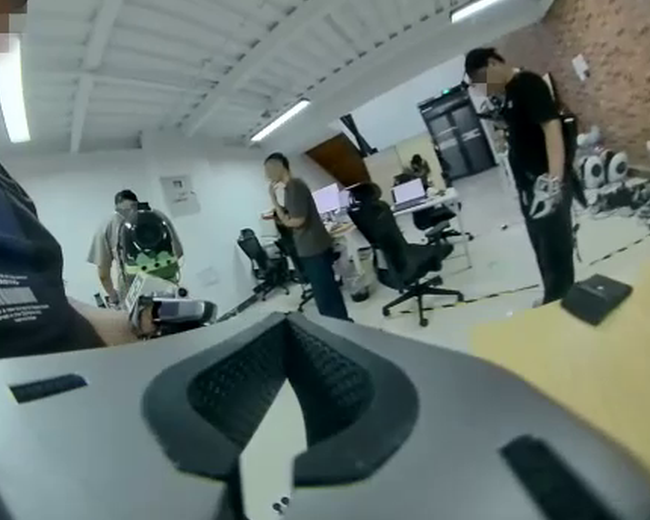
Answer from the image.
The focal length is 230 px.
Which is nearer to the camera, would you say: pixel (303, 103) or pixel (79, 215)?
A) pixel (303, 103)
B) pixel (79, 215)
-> B)
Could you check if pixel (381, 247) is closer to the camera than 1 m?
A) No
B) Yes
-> A)
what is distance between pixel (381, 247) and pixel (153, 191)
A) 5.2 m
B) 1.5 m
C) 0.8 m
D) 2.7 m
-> D)
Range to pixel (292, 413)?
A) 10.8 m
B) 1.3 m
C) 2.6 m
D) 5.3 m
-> B)
